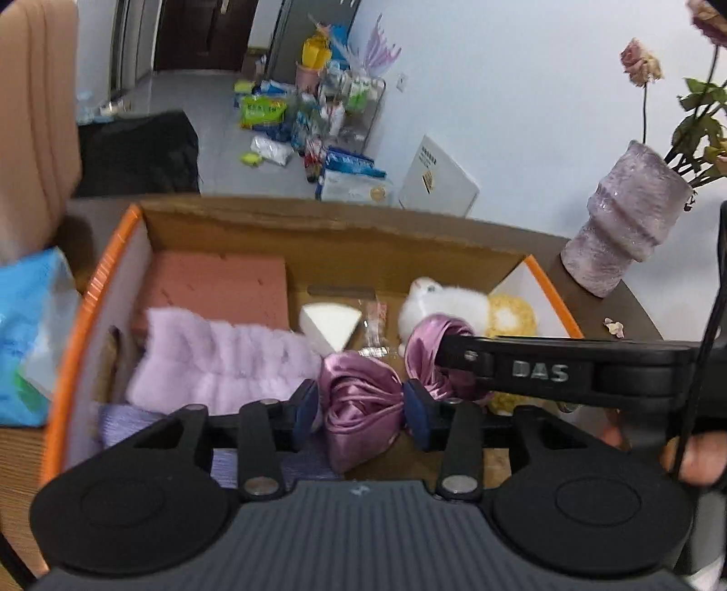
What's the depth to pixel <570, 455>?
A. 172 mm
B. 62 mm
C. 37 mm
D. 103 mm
B
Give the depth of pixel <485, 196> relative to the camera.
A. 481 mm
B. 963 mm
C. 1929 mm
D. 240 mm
B
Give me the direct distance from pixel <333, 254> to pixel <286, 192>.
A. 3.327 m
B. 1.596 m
B
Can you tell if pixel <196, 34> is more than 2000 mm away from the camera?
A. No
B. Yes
B
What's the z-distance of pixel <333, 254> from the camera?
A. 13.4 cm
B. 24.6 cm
B
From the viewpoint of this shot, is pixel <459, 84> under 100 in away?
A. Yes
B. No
A
